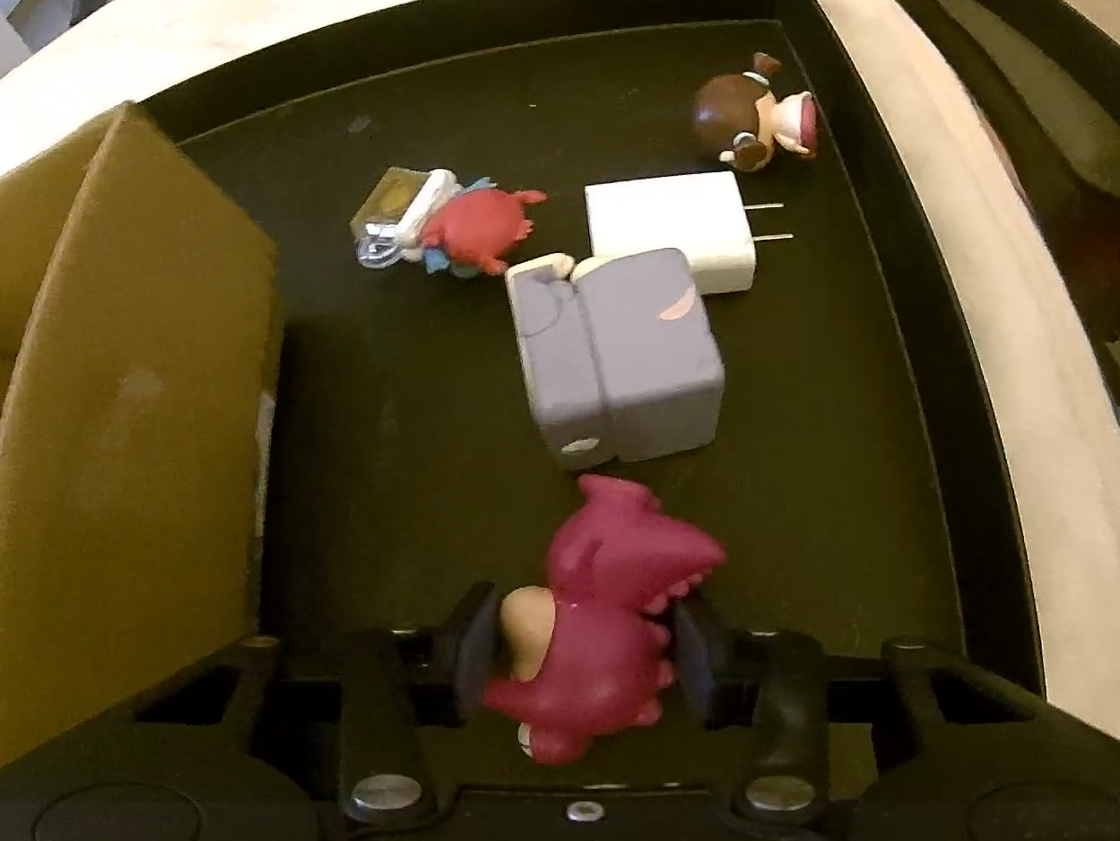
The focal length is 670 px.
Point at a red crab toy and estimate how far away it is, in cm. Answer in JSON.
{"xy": [484, 221], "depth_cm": 18.3}
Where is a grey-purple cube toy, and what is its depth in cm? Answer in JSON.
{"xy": [623, 375], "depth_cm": 14.2}
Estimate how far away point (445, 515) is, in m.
0.18
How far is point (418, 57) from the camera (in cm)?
24.4
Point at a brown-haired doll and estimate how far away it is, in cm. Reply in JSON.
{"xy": [738, 119], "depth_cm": 18.7}
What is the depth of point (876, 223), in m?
0.18
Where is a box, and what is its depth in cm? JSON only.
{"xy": [75, 342], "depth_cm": 10.5}
